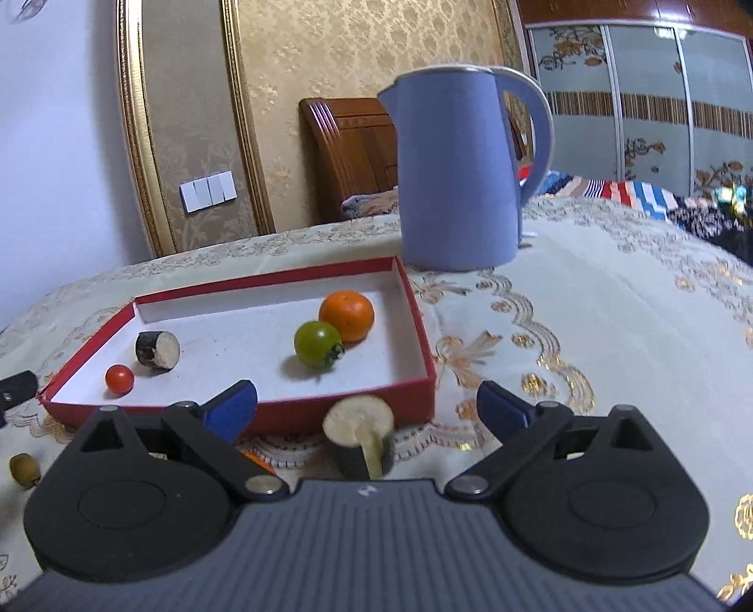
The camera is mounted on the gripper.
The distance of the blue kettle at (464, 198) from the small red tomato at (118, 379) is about 38cm.
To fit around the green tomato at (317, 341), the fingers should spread 3cm.
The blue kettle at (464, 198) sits 36cm from the camera.
